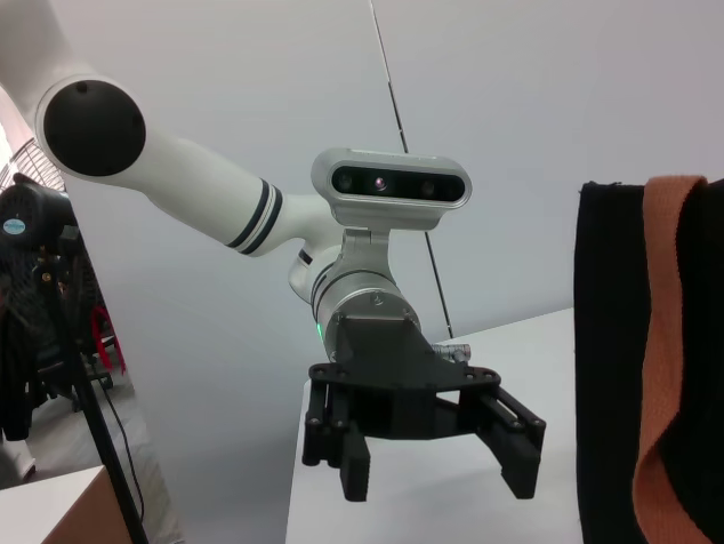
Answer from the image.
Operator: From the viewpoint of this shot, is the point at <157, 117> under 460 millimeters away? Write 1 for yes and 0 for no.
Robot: 0
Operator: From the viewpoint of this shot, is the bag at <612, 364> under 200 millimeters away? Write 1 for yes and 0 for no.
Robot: 0
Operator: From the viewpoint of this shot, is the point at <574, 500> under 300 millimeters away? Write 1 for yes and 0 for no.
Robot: 0
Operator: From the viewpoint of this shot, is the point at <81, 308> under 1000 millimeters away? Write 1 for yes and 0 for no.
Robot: 0
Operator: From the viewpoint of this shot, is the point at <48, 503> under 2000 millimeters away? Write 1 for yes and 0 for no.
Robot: 1
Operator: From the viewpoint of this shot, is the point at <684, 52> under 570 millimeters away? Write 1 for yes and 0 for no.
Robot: 0
